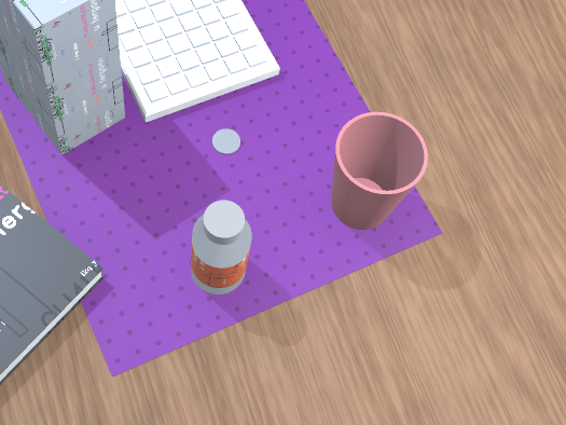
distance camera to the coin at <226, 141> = 81 centimeters
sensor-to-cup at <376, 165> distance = 78 centimeters
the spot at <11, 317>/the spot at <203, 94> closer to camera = The spot at <11, 317>
